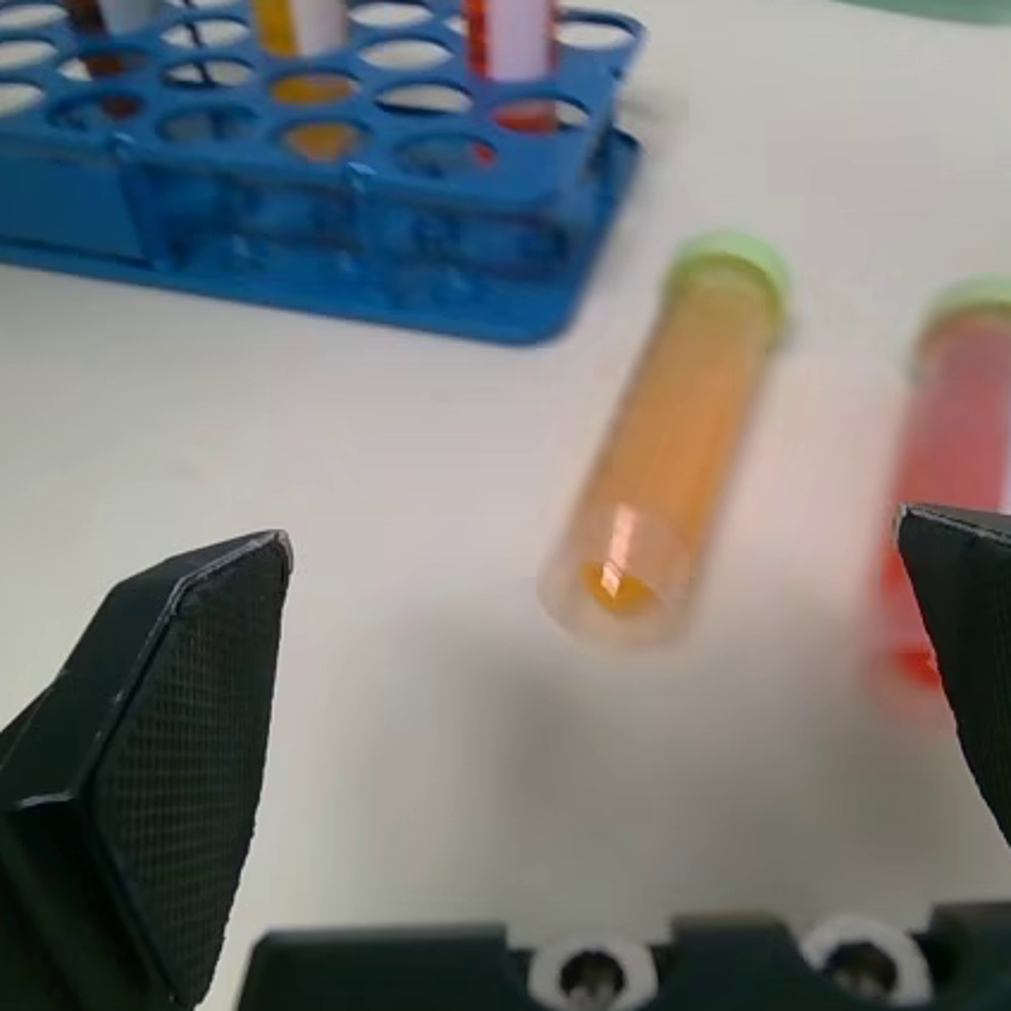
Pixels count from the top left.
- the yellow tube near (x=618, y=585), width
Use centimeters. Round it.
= 3
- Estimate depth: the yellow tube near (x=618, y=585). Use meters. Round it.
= 0.20
